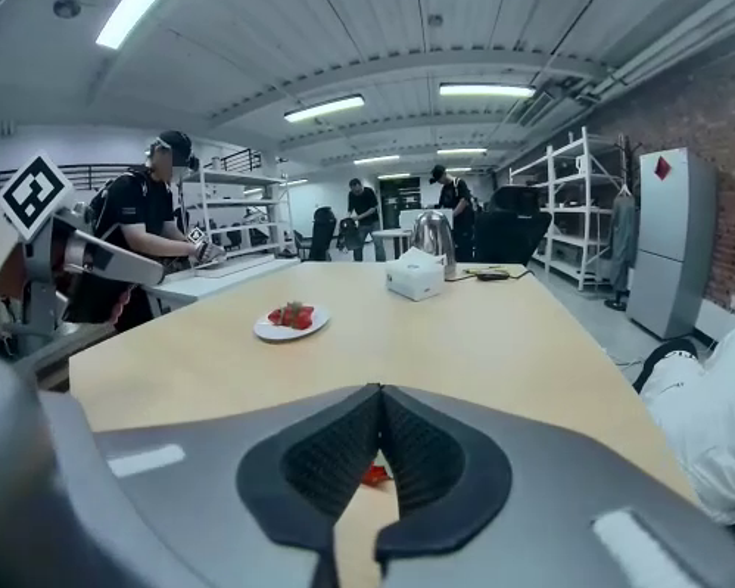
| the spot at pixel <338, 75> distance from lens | 1.94 m |
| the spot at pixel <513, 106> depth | 2.44 m |
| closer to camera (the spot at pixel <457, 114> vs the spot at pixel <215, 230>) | The spot at pixel <215, 230> |
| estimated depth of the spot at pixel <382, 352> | 0.33 m |
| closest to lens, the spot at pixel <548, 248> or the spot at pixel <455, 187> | The spot at pixel <455, 187> |
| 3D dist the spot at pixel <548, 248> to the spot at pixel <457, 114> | 2.88 m |
